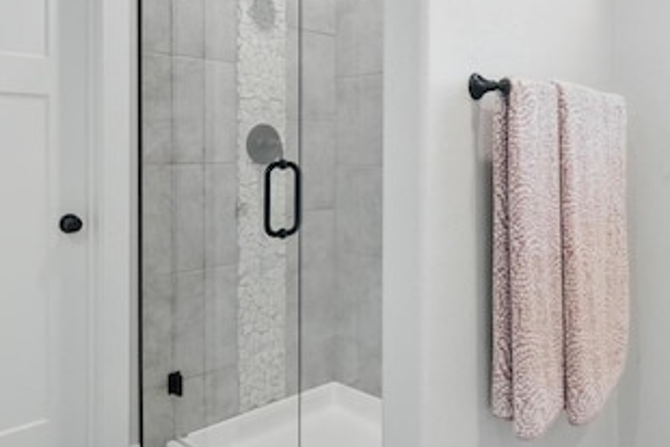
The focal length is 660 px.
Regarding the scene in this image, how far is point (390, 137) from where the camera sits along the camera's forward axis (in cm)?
132

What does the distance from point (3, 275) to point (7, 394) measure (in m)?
0.37

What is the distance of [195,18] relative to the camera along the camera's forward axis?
7.19ft

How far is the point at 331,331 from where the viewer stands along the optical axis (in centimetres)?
208

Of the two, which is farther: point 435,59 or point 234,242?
point 234,242

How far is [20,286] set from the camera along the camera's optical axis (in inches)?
83.8

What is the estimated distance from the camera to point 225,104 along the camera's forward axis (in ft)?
7.10

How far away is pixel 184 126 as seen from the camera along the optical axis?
2264mm

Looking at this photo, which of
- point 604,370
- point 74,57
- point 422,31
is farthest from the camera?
point 74,57

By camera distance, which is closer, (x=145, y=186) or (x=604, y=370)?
(x=604, y=370)

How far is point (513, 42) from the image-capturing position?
145cm

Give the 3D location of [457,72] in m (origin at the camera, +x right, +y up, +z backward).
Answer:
(0.25, 0.31, -1.31)

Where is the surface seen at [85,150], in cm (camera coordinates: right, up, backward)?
(-81, 25, -219)

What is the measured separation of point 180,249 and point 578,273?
4.54ft

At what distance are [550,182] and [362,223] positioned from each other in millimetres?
661

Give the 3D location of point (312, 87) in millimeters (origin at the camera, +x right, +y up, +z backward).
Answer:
(-68, 425, -2009)

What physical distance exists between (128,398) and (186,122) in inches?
37.2

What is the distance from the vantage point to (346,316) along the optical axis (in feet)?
6.66

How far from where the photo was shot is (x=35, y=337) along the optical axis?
7.14 ft

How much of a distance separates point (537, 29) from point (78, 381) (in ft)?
5.92

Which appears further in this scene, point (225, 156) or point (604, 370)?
point (225, 156)

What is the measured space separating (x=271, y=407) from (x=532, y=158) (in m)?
1.32

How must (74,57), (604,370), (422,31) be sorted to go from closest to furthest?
(422,31) → (604,370) → (74,57)
